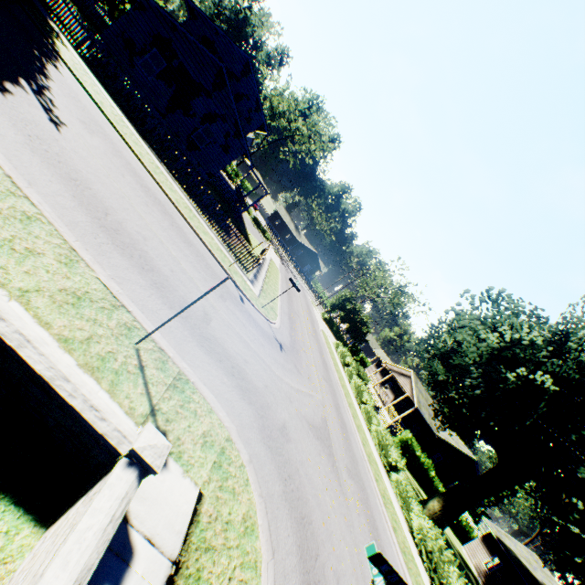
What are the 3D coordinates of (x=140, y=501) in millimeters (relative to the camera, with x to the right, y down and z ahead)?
(-2093, 2873, 4023)

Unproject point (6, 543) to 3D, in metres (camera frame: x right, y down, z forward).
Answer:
(-2.72, 2.39, 2.78)

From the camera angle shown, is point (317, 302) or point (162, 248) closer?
point (162, 248)

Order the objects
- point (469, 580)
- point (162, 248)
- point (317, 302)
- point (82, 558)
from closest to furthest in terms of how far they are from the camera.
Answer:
point (82, 558) < point (162, 248) < point (469, 580) < point (317, 302)

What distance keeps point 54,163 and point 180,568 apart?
9.00 meters

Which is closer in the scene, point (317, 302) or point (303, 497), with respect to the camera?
point (303, 497)

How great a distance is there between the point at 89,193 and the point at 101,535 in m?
8.14

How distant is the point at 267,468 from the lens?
7.43 meters

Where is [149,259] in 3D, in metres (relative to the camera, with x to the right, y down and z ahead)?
(-4.26, -0.99, 8.71)

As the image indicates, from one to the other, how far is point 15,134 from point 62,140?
196 centimetres

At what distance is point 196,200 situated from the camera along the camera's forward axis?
19.3 m

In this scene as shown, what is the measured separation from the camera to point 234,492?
574 centimetres

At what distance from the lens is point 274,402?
409 inches

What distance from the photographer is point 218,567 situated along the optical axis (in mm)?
4449

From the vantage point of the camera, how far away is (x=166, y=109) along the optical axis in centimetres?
2069

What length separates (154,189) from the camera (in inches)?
519

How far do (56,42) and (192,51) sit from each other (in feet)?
29.2

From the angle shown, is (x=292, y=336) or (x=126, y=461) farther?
(x=292, y=336)

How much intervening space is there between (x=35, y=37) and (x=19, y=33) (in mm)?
1537

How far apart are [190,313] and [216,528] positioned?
552 cm

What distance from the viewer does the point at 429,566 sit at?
1423 cm

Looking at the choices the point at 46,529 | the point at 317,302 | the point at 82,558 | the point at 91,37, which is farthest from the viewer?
the point at 317,302

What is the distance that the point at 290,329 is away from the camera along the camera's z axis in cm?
2084
